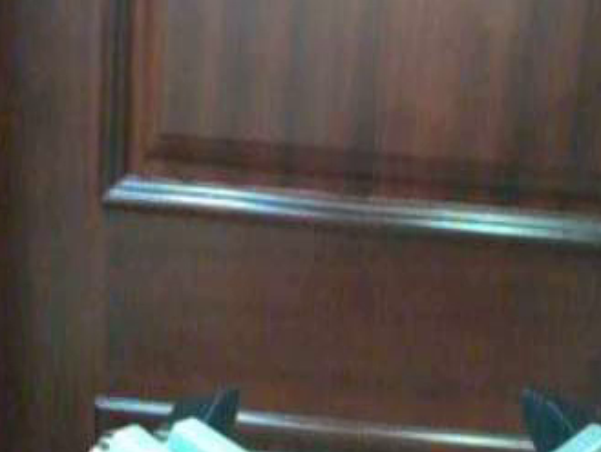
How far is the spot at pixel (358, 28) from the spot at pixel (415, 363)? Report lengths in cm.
20.2
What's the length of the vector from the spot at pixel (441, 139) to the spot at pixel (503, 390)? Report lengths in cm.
15.7
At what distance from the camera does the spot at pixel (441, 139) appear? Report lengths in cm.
45.4
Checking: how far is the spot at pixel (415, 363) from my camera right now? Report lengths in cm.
47.0
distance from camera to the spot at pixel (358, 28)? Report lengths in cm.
45.5
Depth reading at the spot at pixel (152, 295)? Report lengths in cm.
49.1
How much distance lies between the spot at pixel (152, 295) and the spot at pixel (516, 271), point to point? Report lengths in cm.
29.0
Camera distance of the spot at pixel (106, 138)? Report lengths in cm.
48.4
